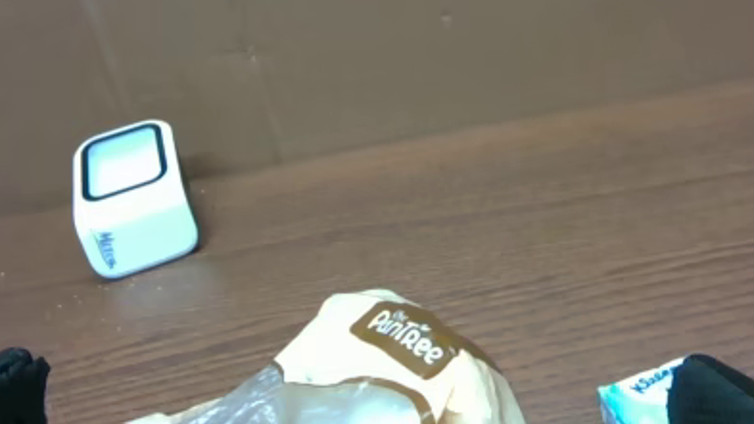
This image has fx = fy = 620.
[request] For the fingers to point straight at the packet seen at 380,386, how much horizontal and vertical travel is needed, in millimetres?
[reply] Just 3 mm right and 155 mm down.
[request] How far ahead of your fingertips is the packet seen at 380,386, counting only the way the gripper faces, in millimetres?
[reply] 156 mm forward.
